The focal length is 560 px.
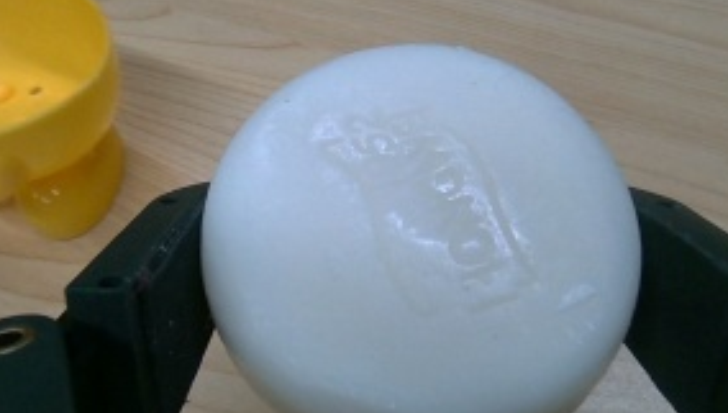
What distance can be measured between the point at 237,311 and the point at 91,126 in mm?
107

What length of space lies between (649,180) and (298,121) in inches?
5.51

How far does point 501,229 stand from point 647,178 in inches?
5.16

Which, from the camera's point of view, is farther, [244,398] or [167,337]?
[244,398]

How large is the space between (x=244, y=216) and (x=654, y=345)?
0.201ft

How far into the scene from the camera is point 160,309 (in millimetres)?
70

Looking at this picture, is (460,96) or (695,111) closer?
(460,96)

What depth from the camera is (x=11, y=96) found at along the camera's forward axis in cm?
18.9

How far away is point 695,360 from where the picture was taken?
0.073 metres

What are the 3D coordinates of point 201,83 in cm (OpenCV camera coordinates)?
(-6.3, -4.8, 21.4)

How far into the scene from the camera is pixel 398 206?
0.067 m

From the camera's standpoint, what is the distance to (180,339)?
7.6 centimetres

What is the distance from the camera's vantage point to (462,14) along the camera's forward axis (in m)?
0.223

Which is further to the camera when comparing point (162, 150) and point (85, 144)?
point (162, 150)

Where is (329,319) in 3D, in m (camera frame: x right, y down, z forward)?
(-0.004, 0.013, 0.064)

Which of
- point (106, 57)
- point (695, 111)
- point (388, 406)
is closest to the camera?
point (388, 406)

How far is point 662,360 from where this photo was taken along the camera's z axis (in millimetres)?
80

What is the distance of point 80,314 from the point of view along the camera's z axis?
0.216 ft

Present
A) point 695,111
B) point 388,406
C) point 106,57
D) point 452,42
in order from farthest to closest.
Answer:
point 452,42
point 695,111
point 106,57
point 388,406

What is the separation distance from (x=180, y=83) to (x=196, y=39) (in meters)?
0.025

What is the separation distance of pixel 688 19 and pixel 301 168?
203 mm

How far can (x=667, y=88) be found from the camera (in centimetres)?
19.3

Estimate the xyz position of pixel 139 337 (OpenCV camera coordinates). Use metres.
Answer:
(-0.027, 0.016, 0.067)
